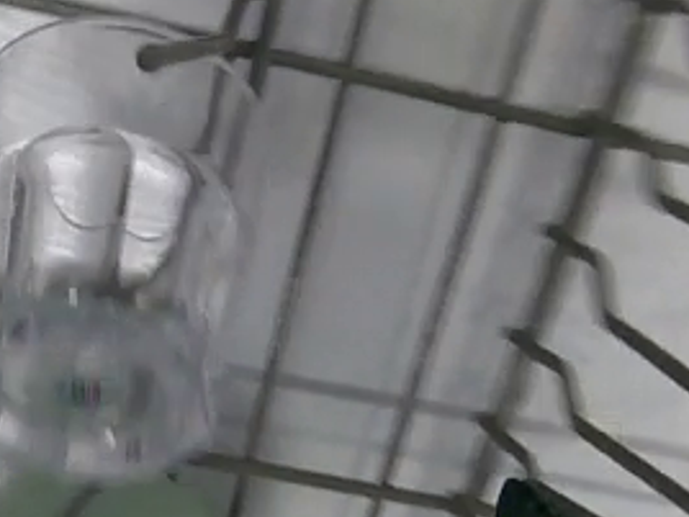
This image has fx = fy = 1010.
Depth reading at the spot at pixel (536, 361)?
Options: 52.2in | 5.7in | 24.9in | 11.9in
11.9in
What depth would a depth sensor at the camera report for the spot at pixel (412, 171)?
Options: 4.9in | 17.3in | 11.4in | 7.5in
11.4in
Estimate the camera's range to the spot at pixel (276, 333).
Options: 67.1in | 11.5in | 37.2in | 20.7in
11.5in
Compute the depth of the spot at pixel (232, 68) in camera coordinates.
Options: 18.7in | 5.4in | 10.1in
10.1in
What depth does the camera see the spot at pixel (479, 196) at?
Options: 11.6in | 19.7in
11.6in
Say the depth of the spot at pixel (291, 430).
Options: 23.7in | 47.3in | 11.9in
11.9in
